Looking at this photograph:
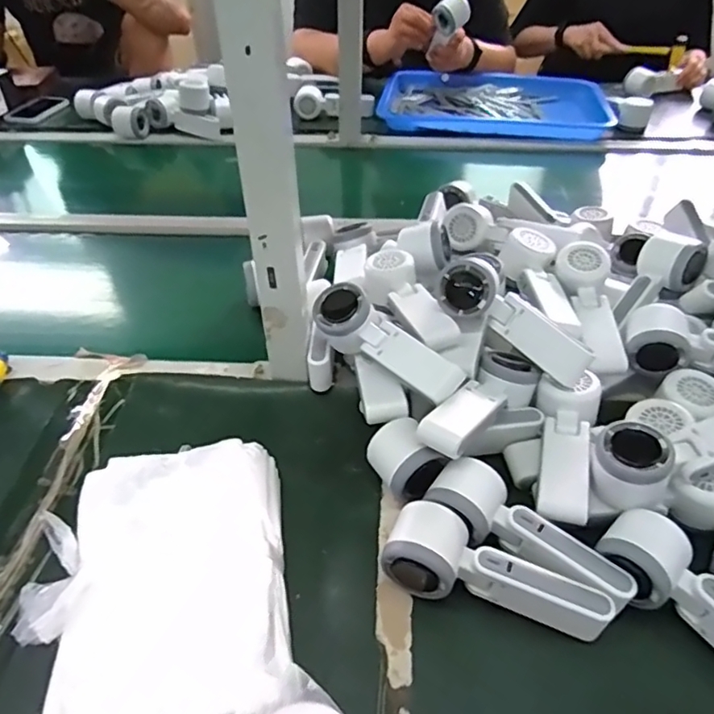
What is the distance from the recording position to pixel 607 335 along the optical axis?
0.595 metres

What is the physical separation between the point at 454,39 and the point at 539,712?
3.849 ft

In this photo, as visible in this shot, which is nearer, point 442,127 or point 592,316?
point 592,316

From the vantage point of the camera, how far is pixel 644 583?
43.5 centimetres

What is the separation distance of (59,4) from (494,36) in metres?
1.142

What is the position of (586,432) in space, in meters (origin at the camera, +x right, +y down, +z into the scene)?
(0.205, 0.067, 0.521)

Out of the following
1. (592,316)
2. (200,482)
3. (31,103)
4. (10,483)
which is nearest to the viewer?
(200,482)

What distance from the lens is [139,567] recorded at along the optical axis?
1.411 feet

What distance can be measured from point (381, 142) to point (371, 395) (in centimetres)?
80.0

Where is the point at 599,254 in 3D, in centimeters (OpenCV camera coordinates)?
(26.9, -11.4, 64.6)

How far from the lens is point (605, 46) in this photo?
4.696ft

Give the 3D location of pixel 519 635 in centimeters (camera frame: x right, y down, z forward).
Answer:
(12.3, 21.0, 44.1)

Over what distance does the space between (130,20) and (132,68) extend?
10.8cm

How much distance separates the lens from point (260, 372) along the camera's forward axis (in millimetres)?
648

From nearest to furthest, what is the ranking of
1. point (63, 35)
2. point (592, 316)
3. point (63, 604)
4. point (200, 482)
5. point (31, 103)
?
point (63, 604), point (200, 482), point (592, 316), point (31, 103), point (63, 35)

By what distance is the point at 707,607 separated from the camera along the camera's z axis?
0.420m

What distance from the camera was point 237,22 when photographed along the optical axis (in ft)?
1.306

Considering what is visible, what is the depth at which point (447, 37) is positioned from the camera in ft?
3.836

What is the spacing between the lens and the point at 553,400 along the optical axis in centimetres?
55.4

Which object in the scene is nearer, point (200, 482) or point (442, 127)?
point (200, 482)

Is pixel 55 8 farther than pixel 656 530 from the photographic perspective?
Yes

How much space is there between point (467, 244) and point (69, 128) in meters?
0.974

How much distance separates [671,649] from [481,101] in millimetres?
1176
